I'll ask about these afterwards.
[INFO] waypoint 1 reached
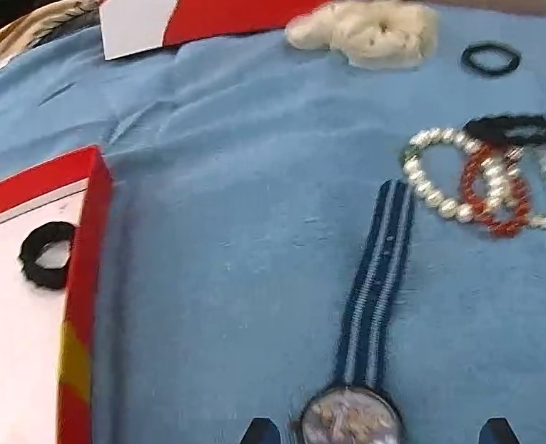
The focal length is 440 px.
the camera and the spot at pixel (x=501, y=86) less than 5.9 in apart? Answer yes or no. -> No
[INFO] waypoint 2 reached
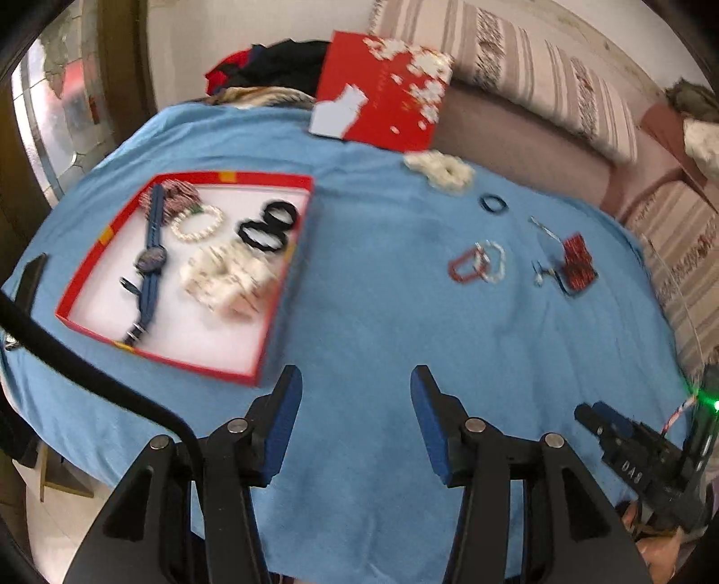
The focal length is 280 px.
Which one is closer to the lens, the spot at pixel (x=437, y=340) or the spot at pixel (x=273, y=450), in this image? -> The spot at pixel (x=273, y=450)
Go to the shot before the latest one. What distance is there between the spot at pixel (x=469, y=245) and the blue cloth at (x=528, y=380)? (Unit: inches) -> Approximately 2.9 in
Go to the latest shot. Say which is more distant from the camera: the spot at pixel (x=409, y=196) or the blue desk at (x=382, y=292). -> The spot at pixel (x=409, y=196)
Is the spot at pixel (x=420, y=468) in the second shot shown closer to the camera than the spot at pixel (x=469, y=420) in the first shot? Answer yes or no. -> No
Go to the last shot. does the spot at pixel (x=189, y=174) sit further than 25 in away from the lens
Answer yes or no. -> No
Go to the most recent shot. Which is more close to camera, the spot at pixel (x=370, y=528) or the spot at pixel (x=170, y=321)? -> The spot at pixel (x=370, y=528)
